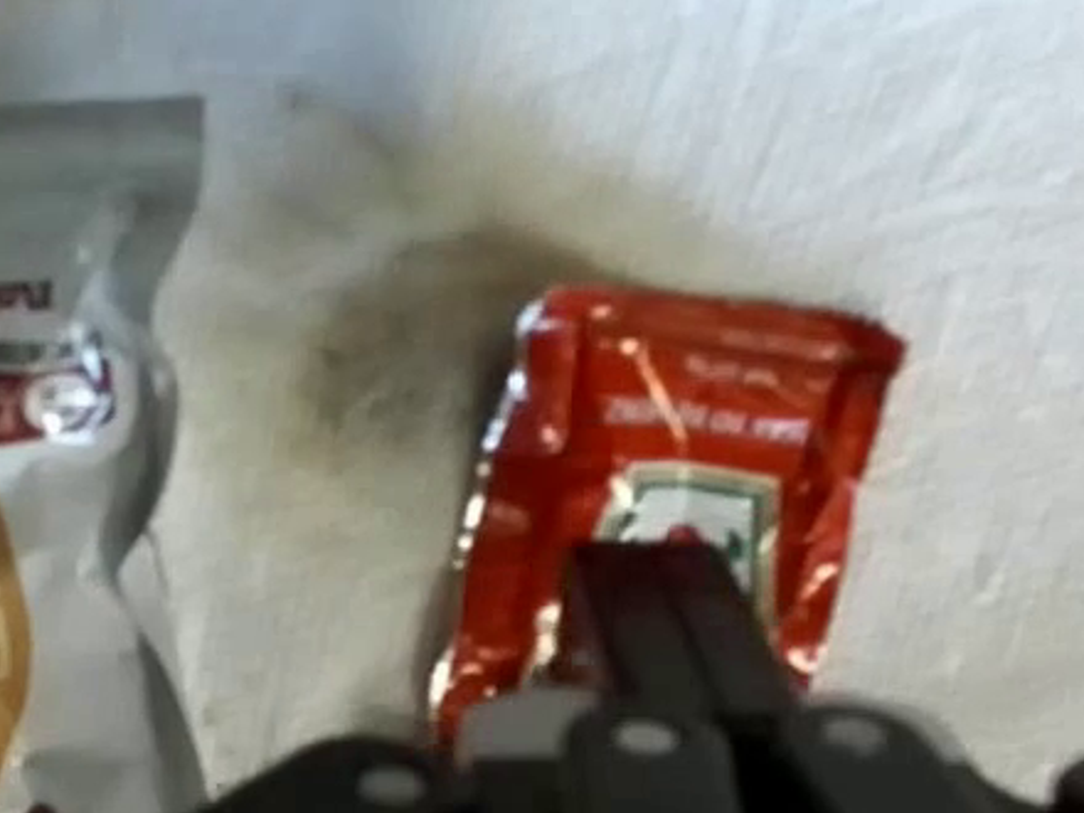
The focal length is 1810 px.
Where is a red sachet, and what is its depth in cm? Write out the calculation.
Position in the image: (683, 422)
Edges: (476, 481), (839, 581)
Span in pixels = sqrt((839 - 476)^2 + (581 - 481)^2) = 377 px
Actual span: about 3.9 cm
Depth = focal length * actual span / span in pixels = 1810 * 3.9 / 377 = 18.7 cm
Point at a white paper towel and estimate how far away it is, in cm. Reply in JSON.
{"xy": [848, 48], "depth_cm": 16.8}
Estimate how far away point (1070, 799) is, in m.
0.123
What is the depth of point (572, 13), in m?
0.168
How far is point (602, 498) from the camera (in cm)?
17.8
